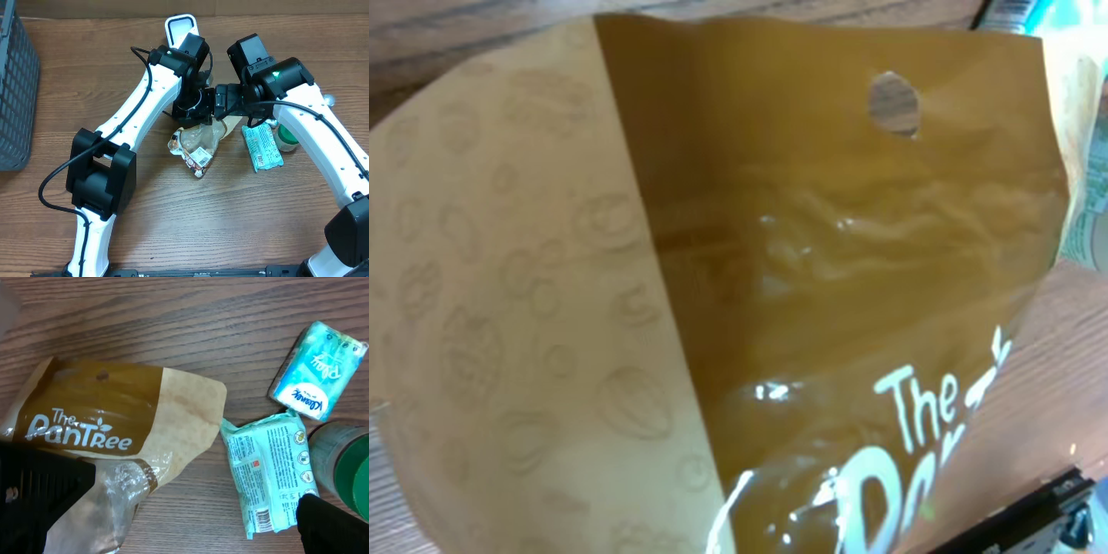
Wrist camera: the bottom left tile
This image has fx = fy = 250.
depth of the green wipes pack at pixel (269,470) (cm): 23.1
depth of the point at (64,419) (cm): 12.9
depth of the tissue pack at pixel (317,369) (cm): 21.5
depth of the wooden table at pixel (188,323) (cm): 24.4
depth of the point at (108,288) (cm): 24.5
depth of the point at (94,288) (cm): 24.6
